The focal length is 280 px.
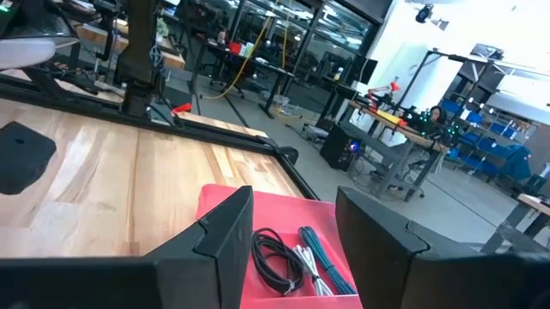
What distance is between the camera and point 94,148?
18.65 inches

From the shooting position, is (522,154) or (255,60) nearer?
(255,60)

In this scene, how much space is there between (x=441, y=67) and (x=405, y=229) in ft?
14.892

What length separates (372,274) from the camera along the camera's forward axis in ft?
0.250

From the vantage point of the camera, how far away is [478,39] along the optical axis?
171.47 inches

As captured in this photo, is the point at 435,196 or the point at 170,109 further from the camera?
the point at 435,196

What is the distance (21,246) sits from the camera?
27.5 centimetres

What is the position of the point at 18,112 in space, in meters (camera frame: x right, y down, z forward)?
(-0.442, -0.069, 0.480)

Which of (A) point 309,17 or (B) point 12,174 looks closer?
(B) point 12,174

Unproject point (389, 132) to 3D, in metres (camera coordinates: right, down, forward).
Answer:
(1.620, -0.276, 3.873)

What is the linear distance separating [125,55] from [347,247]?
570 millimetres

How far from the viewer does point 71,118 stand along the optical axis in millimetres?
532

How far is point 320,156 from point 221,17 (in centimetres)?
254.3

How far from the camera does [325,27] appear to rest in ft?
16.355

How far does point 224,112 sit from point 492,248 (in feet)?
10.630

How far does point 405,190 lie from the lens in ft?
12.001

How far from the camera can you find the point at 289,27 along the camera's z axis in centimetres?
465.0

